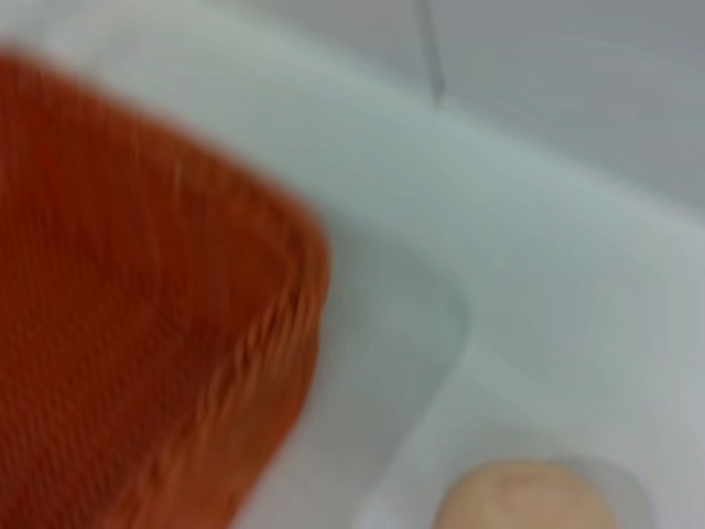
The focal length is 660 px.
Tell me if the spot at pixel [483, 301] is nearer to the camera than 14 cm.
=> no
What is the depth value of the spot at pixel [437, 191], in centimetres? No need to be exact.
=> about 36 cm
Depth-wise, the spot at pixel [133, 39] or the spot at pixel [381, 106]: which comes first?
=> the spot at pixel [381, 106]
Distance of the spot at pixel [479, 320] from the lens, in centimetres? No need to be exact.
=> about 32 cm
Estimate the distance from the camera to the spot at pixel [387, 176]. I need it in centimetres. No need to be exact.
=> about 37 cm
Along the viewing direction, how far away is the spot at pixel [479, 395], in centimetres? No need to be exact.
=> about 30 cm
Next, the distance between the spot at pixel [381, 106] and the spot at pixel [479, 320]. I need it in centimetres. No need to be exact.
=> about 15 cm
